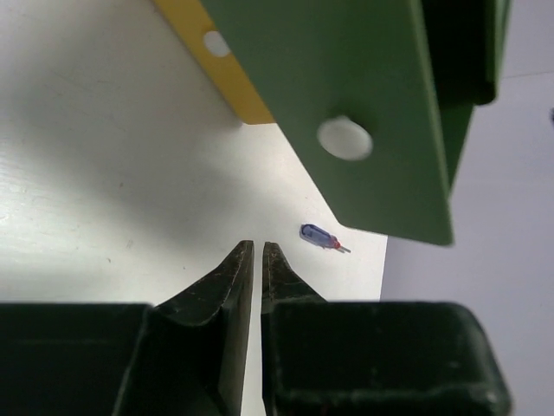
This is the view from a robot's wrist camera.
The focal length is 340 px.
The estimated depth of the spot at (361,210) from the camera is 195 millimeters.
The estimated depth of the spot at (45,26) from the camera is 203 millimeters.
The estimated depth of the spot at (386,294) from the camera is 837 millimeters.
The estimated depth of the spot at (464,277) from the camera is 751 millimeters.
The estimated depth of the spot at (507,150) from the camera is 747 millimeters.
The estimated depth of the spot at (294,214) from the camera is 448 millimeters.
